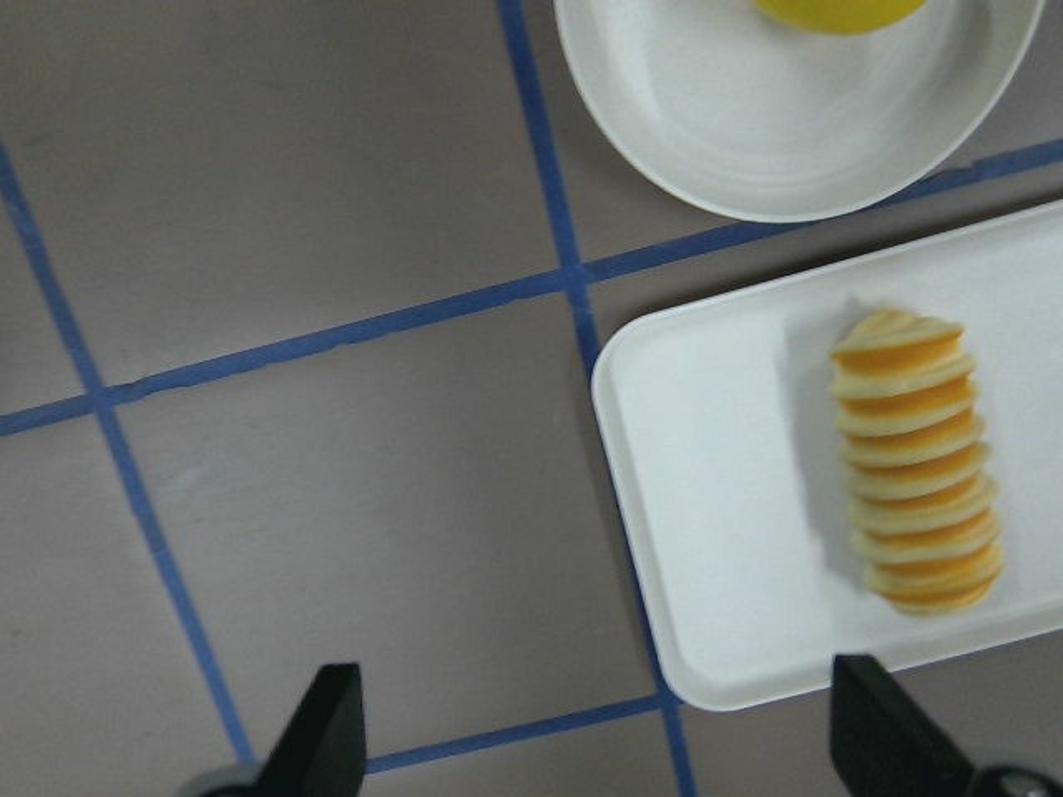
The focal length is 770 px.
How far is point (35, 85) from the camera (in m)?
0.339
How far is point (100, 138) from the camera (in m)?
0.345
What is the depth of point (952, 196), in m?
0.356
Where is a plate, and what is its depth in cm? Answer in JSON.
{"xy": [761, 120], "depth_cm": 34.3}
